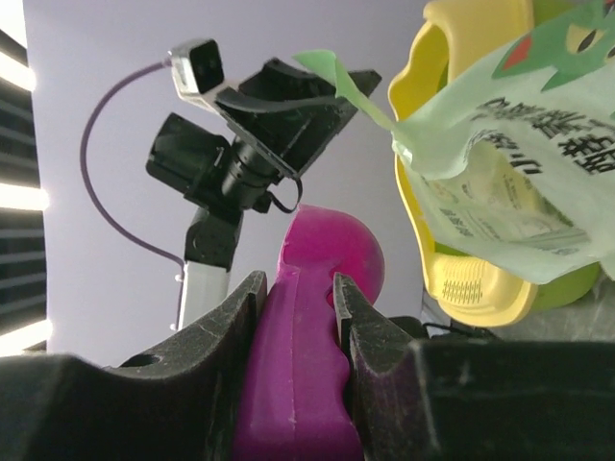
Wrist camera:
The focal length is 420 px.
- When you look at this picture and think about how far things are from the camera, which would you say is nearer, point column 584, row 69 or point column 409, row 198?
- Point column 584, row 69
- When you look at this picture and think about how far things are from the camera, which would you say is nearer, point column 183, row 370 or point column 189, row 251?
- Point column 183, row 370
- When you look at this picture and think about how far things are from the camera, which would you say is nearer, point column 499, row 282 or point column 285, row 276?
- Point column 285, row 276
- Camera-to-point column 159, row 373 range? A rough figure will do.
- 7 centimeters
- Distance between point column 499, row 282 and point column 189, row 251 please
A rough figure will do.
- 33 centimeters
